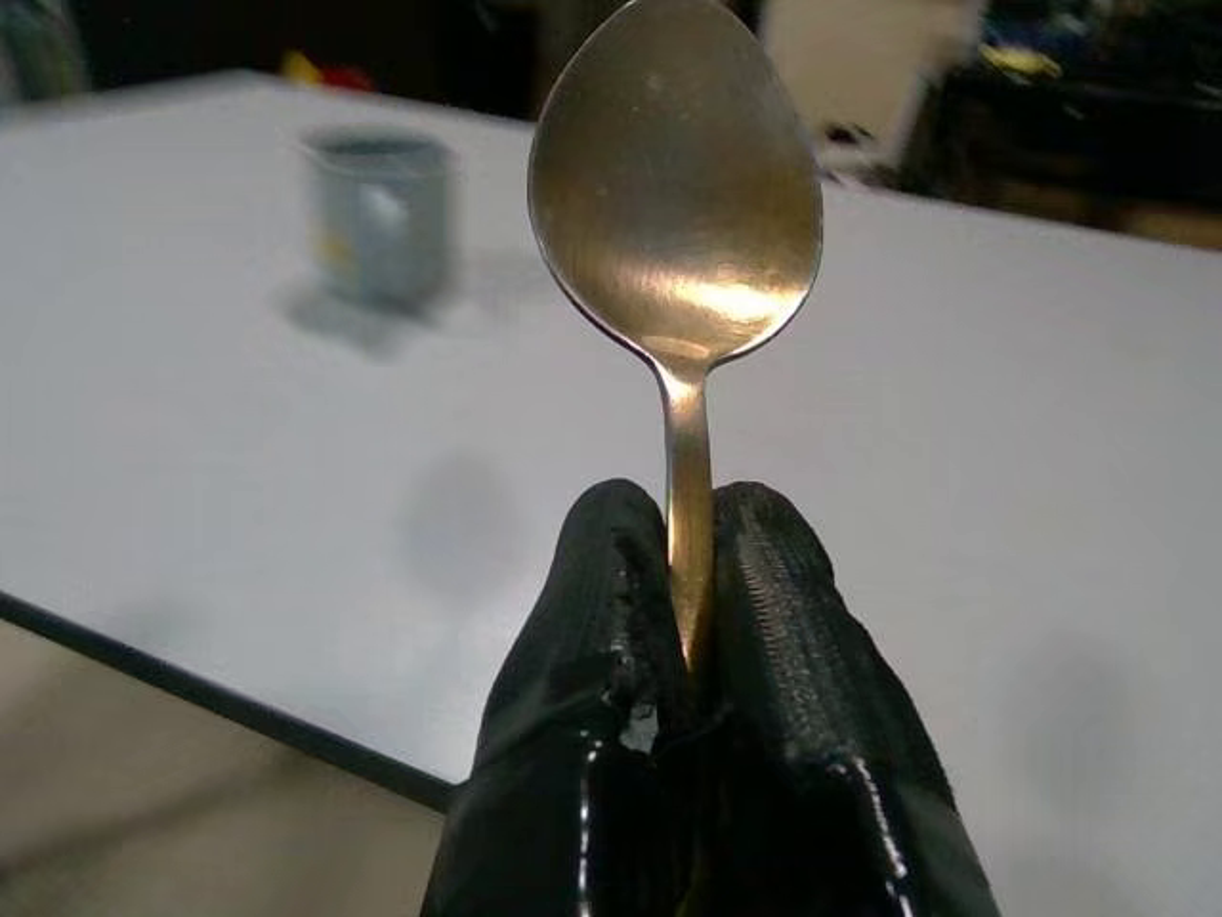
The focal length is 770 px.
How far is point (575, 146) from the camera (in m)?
0.123
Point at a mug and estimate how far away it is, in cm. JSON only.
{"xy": [379, 180], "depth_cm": 37.3}
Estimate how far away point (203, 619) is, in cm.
23.9
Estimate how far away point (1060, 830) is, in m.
0.207
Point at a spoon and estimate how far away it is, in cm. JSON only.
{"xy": [676, 205], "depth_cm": 12.3}
